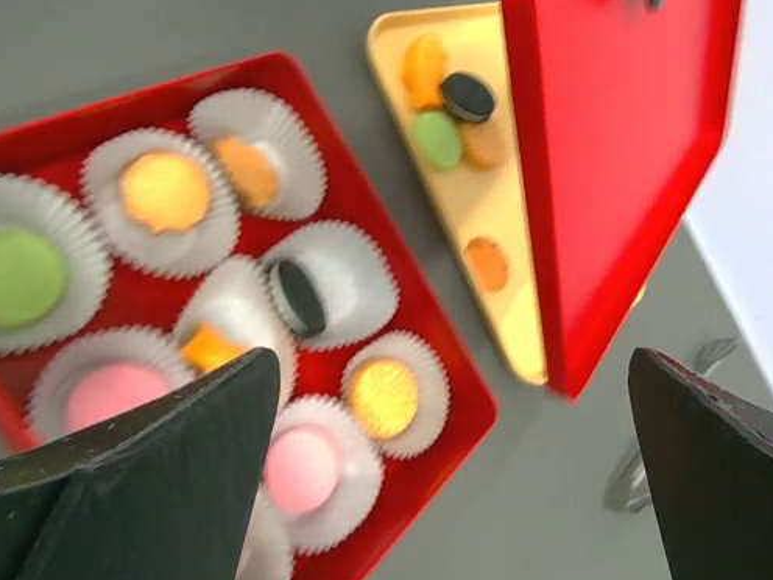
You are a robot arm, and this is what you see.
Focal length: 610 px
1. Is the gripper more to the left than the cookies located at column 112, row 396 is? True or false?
false
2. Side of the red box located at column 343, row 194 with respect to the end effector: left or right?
left
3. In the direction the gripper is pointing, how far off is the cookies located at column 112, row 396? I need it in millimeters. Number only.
57
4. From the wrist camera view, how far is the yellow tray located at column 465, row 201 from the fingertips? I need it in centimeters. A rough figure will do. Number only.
34
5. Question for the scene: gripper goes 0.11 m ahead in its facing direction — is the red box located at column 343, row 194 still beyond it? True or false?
true
